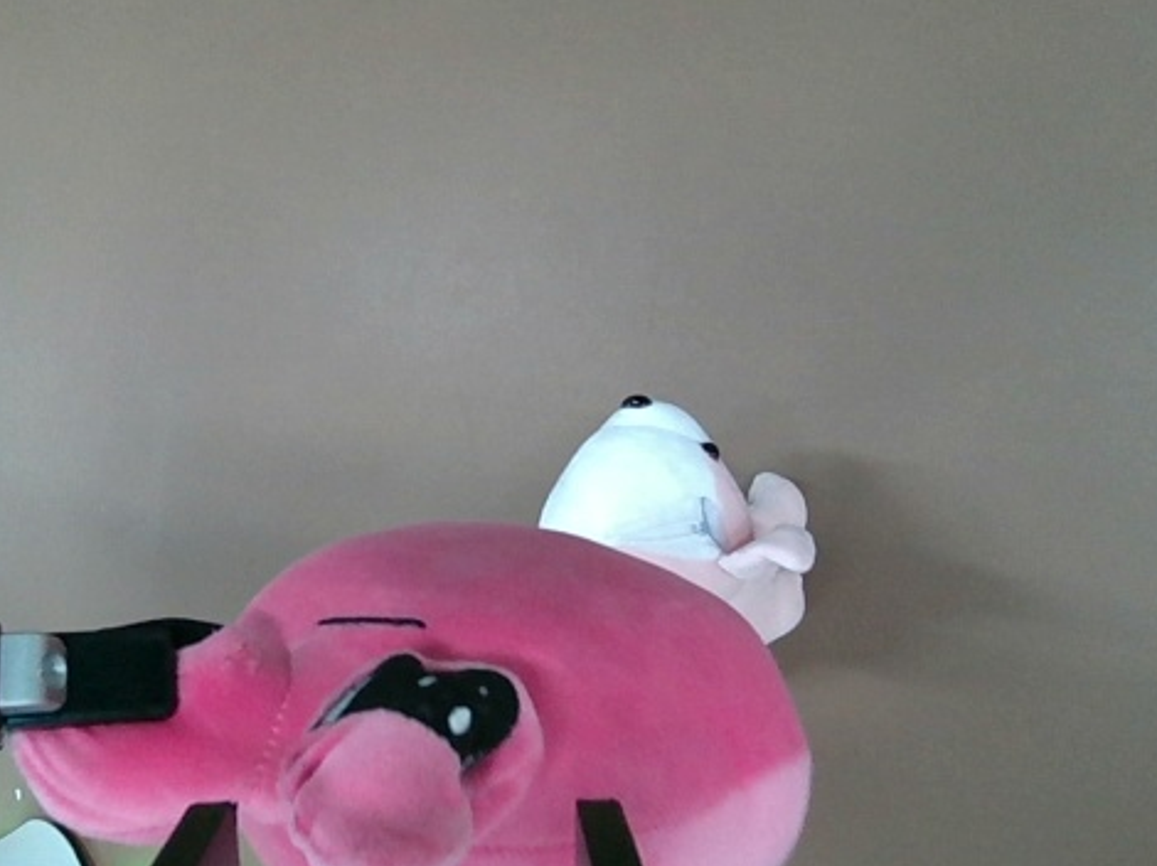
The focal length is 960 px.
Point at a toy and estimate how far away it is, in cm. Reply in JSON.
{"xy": [648, 490], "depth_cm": 44.0}
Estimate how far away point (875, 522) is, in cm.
53.7
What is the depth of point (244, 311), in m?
0.82
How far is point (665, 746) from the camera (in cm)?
22.0
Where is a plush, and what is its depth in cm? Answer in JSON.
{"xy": [414, 702], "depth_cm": 21.1}
